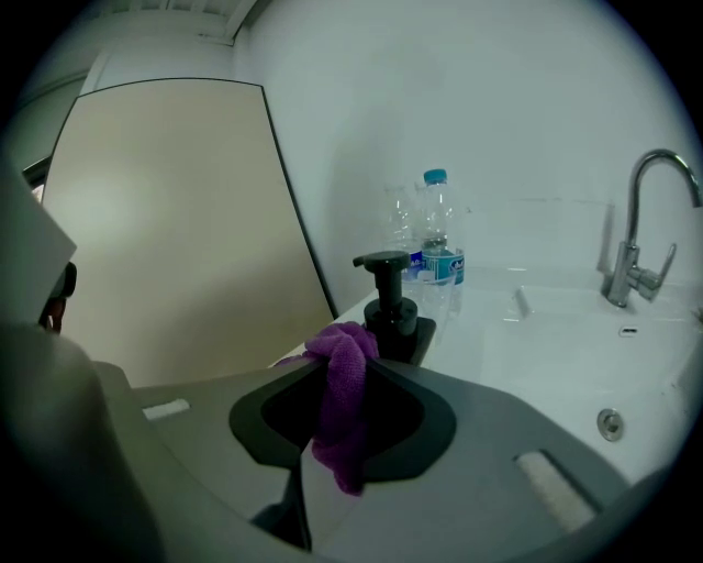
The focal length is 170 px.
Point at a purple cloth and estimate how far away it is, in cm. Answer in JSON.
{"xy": [347, 344], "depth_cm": 8.6}
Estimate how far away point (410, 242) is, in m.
0.25
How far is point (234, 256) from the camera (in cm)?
43.0
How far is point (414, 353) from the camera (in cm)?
12.6
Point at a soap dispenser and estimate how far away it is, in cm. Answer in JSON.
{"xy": [403, 334], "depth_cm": 12.8}
